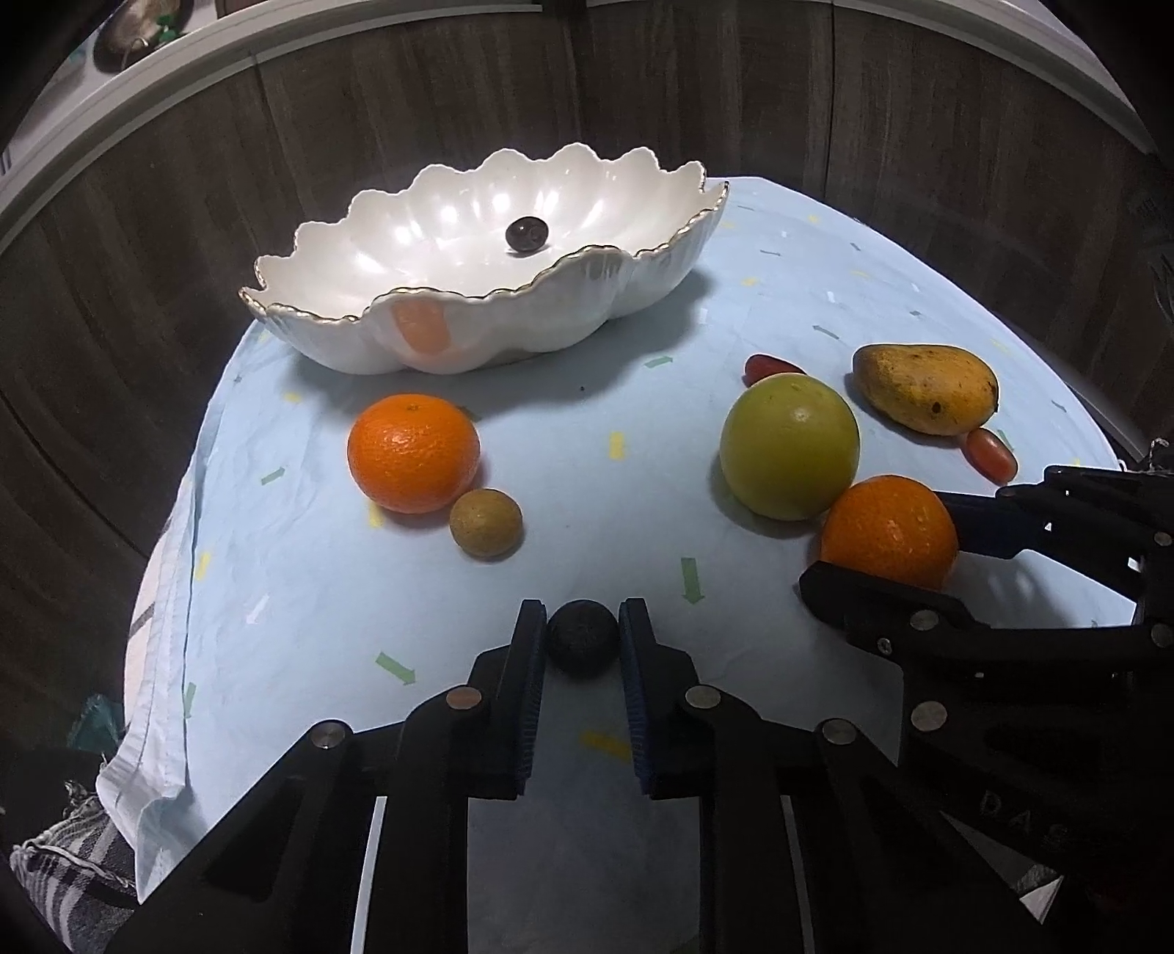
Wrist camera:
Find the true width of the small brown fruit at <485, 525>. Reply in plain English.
About 2.4cm, judging by the image.
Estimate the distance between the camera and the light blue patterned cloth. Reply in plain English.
The depth is 17.1cm.
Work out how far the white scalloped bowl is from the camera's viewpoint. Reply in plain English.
That's 15.6cm.
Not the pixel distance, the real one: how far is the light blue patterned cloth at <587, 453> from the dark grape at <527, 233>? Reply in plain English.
roughly 18.8cm
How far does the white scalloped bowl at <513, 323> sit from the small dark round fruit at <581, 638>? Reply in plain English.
Approximately 11.1cm.
